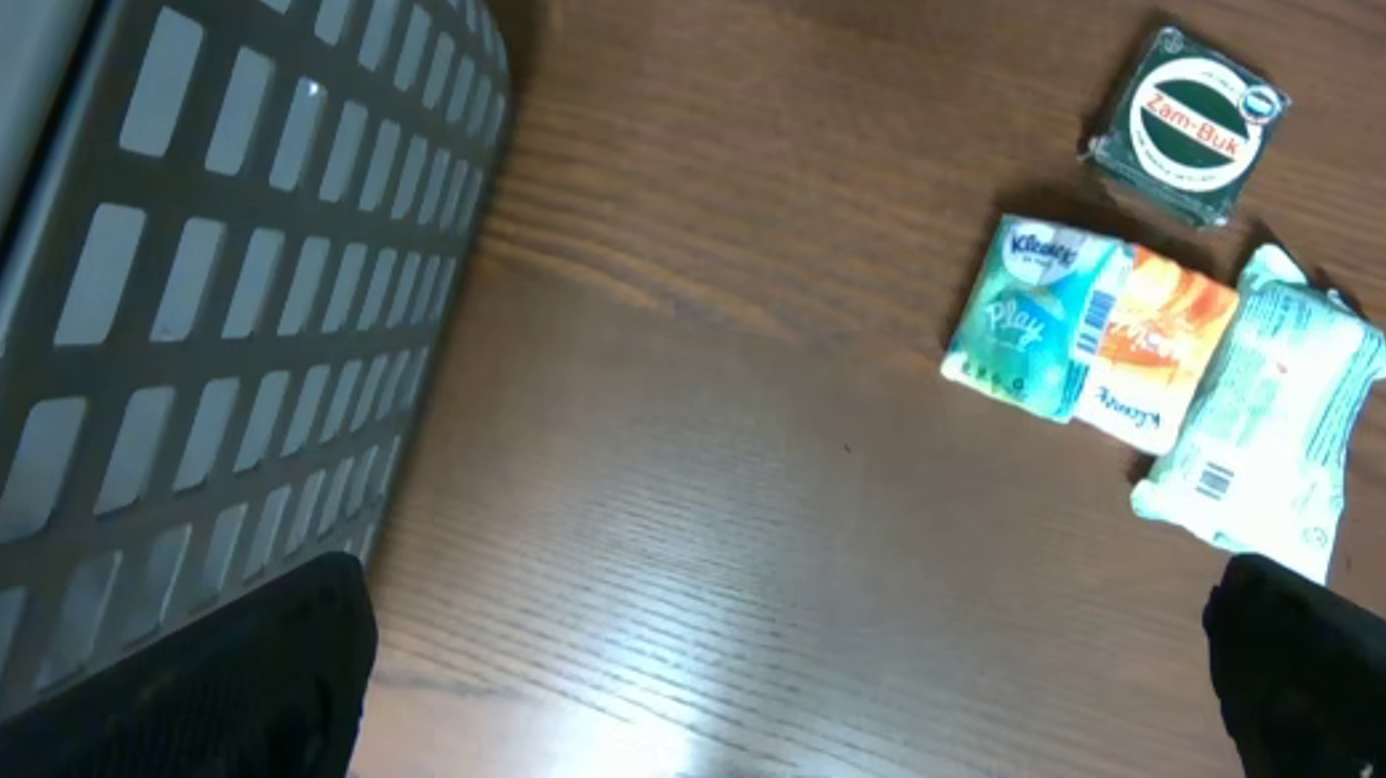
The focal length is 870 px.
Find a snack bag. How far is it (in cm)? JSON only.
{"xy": [1176, 307], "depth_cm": 35.1}
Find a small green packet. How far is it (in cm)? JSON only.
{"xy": [1198, 110], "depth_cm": 35.8}
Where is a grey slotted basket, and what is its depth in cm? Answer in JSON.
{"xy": [246, 222], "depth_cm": 19.8}
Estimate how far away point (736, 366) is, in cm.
38.2
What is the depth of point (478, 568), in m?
0.381
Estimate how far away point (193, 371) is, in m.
0.193
